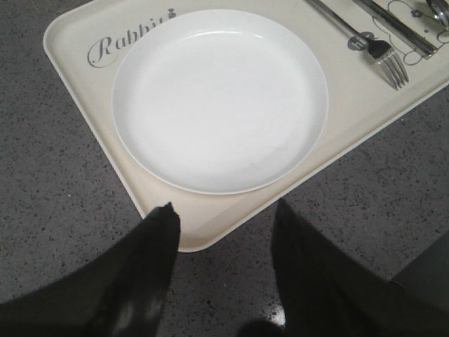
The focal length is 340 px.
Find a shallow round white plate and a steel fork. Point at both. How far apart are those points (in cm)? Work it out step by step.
Shallow round white plate: at (220, 93), depth ~ 31.7 cm
Steel fork: at (387, 57), depth ~ 32.1 cm
Offset in the image plane ~ 15.8 cm
Depth offset = 32.1 - 31.7 = 0.4 cm
Total distance = sqrt(offset in the image plane**2 + depth offset**2) = sqrt(15.8**2 + 0.4**2) = 15.8 cm
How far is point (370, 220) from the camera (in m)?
0.272
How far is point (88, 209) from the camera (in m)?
0.274
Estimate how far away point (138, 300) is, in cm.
8.6
